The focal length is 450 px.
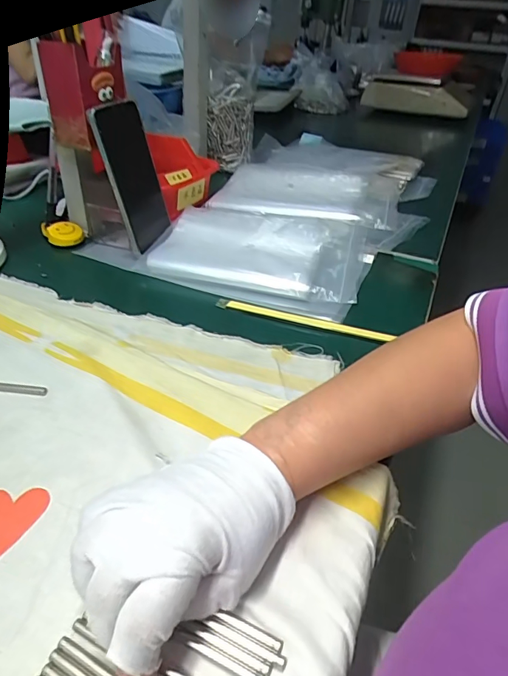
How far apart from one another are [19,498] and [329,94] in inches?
57.46

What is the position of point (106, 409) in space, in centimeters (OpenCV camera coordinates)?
(-11.3, 5.4, 34.4)

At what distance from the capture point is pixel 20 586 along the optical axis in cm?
24.3

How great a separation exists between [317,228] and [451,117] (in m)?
1.030

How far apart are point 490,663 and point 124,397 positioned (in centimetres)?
28.2

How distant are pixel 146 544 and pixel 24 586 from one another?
92 mm

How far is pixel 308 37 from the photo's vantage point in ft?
6.871

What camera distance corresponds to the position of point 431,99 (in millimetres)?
1298

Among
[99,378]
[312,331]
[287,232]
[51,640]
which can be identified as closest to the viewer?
[51,640]

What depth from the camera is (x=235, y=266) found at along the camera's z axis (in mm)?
507

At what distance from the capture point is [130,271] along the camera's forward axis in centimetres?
51.9

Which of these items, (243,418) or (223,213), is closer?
(243,418)

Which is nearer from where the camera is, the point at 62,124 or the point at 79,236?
the point at 62,124

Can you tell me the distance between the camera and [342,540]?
27.4 cm

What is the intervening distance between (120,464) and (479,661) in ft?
0.738

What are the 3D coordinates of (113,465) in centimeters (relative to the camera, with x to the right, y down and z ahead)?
(-9.5, 8.6, 30.4)

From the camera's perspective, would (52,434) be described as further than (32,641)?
Yes

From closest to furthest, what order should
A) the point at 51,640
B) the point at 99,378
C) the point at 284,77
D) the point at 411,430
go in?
the point at 51,640
the point at 411,430
the point at 99,378
the point at 284,77

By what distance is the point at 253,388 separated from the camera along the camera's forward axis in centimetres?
37.7

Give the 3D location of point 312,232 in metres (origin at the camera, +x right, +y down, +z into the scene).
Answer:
(0.071, -0.129, 0.552)

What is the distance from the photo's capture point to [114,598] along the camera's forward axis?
19.8 cm

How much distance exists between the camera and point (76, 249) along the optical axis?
0.552 metres

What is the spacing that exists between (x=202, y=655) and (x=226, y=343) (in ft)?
0.824
